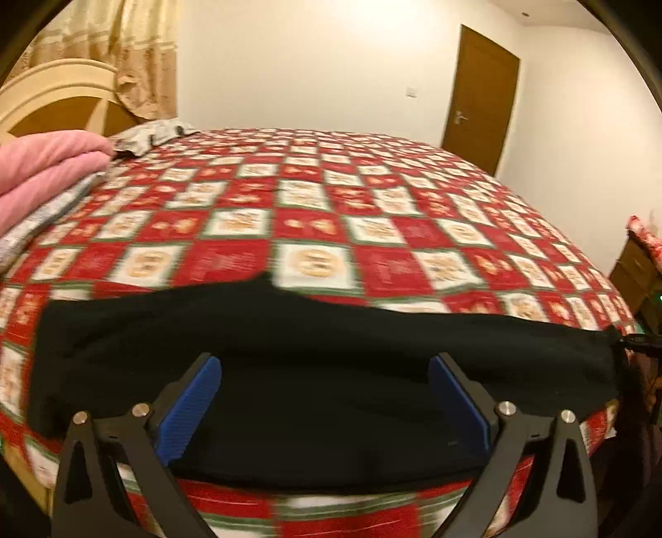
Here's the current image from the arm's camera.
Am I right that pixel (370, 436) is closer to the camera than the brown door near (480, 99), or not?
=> yes
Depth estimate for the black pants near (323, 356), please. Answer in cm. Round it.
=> 17 cm
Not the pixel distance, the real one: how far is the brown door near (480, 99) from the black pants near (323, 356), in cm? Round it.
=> 303 cm
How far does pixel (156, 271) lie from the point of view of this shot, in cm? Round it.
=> 23 cm
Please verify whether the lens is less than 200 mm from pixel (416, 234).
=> no
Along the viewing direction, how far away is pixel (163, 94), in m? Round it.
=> 1.03 m
